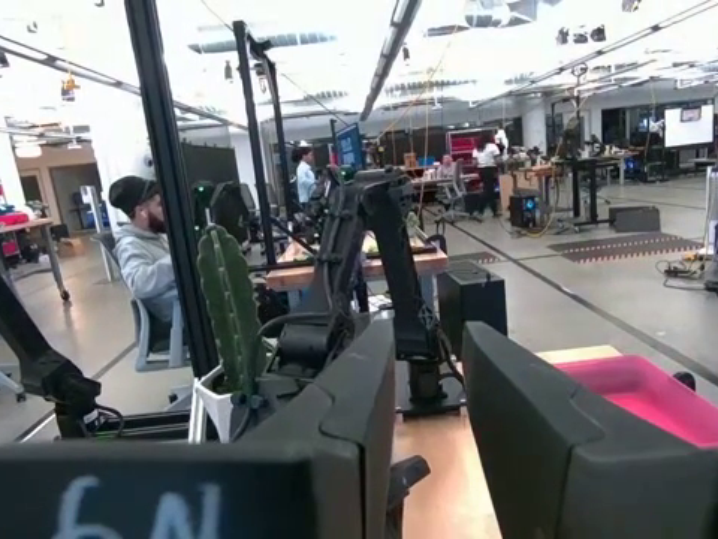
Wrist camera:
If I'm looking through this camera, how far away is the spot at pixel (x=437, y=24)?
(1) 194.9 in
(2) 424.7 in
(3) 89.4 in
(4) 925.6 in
1
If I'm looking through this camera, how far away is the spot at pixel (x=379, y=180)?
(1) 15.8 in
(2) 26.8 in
2
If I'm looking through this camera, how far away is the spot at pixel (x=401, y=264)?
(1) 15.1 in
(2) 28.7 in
2
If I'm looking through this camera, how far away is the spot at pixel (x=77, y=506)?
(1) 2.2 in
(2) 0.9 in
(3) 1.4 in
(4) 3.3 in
3
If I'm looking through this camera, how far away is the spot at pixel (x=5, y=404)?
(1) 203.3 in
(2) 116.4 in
2
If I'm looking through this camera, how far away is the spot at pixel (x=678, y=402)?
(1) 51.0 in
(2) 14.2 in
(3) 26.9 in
3
